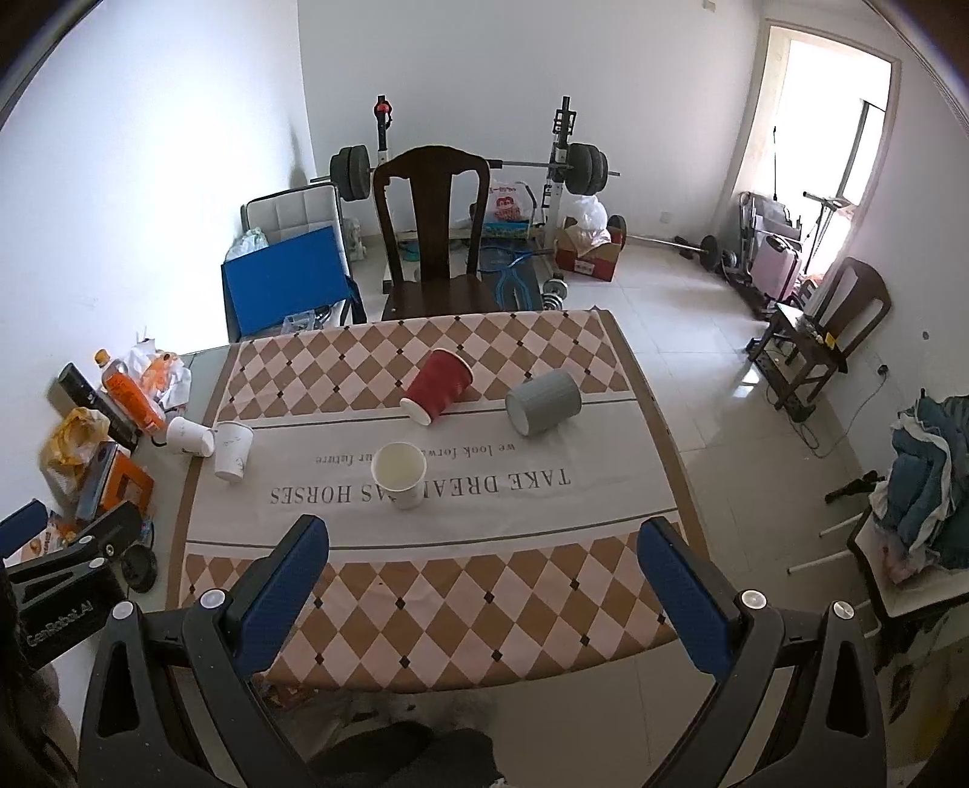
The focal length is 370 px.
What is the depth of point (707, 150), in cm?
185.4
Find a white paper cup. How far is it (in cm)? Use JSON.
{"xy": [398, 466], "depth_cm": 49.4}
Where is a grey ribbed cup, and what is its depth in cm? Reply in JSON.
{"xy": [546, 400], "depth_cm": 57.3}
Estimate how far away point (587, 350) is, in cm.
75.0
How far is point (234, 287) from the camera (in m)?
1.070
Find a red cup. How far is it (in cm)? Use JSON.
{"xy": [446, 376], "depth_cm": 60.2}
